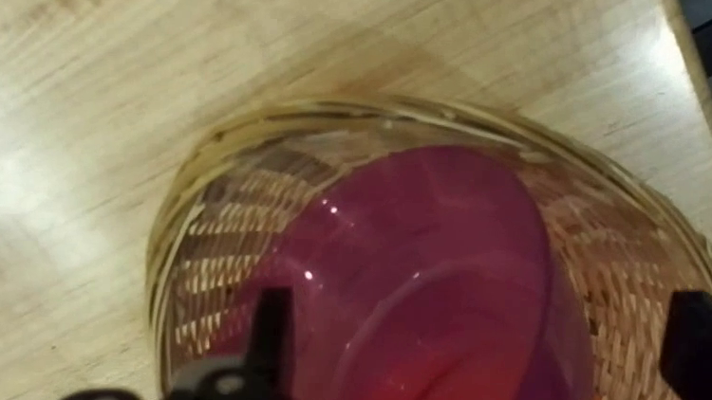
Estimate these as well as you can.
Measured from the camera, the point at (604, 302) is 24.7 cm away.
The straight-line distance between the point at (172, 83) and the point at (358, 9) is 6.8 cm.
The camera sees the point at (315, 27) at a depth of 23.2 cm.
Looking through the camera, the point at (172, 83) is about 23.9 cm away.
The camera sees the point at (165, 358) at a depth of 21.1 cm.
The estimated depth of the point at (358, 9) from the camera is 23.0 cm.
